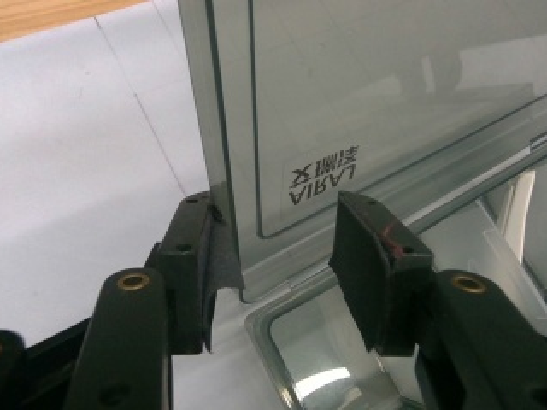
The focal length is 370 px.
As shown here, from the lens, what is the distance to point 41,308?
140 millimetres

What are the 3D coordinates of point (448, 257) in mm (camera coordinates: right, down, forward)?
(80, 24, 177)

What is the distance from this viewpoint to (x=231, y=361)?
0.15 metres

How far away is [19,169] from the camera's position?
152 millimetres

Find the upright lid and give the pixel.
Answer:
(392, 94)

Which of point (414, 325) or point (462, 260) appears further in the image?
point (462, 260)

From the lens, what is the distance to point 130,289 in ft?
0.21

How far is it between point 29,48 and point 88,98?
38mm

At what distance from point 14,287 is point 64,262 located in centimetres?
2.1

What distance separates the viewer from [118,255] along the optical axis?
0.501 feet

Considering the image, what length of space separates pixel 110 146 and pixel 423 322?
14.6 cm

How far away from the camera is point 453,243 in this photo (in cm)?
17.1

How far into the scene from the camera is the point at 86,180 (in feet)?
0.52

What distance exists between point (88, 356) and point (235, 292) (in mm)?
111

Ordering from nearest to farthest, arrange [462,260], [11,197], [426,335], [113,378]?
[113,378]
[426,335]
[11,197]
[462,260]

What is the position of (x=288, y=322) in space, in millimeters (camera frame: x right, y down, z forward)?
(6, 51, 162)

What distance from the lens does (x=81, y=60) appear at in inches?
6.80
